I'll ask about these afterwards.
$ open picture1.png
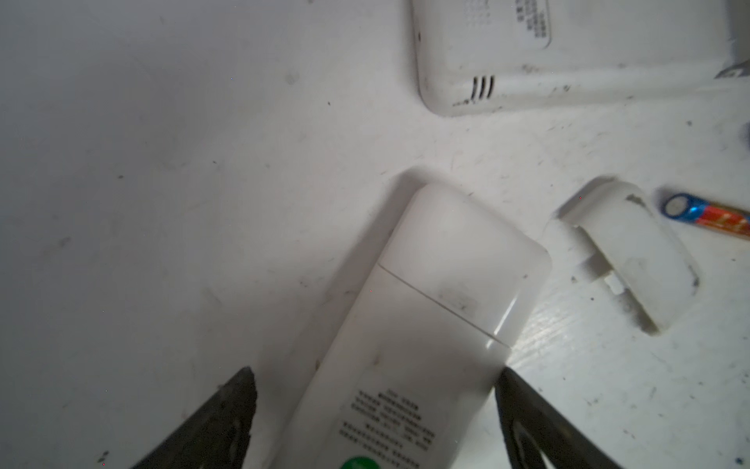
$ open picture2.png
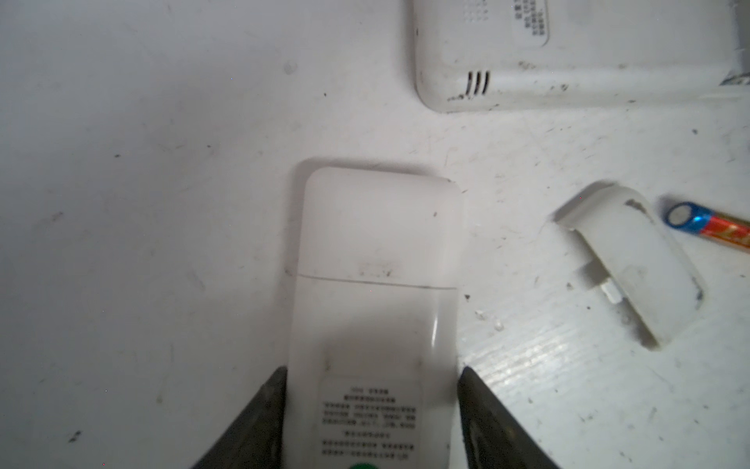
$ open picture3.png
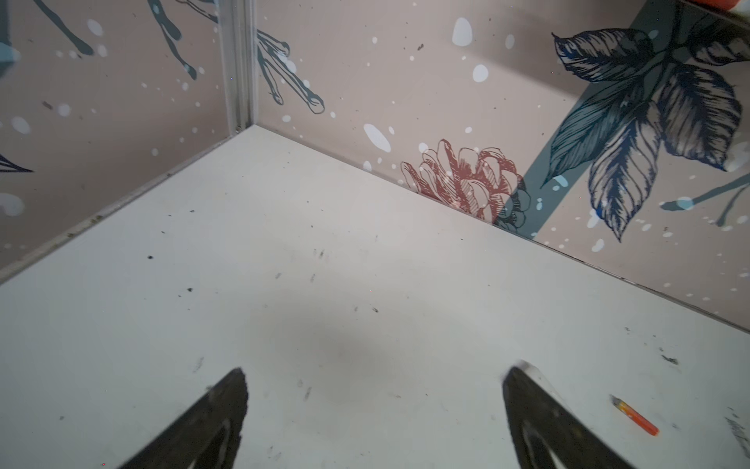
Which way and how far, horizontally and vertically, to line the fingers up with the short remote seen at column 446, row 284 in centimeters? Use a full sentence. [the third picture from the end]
To line the gripper up with the short remote seen at column 446, row 284, it should move 2.5 cm right and 3.4 cm up.
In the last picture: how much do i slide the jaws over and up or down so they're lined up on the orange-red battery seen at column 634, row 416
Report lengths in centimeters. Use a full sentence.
For a straight-on approach to the orange-red battery seen at column 634, row 416, shift the end effector 31.5 cm right and 24.1 cm down.
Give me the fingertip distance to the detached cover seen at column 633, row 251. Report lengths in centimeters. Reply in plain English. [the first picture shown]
Straight-line range from the fingertips to the detached cover seen at column 633, row 251: 10.3 cm.
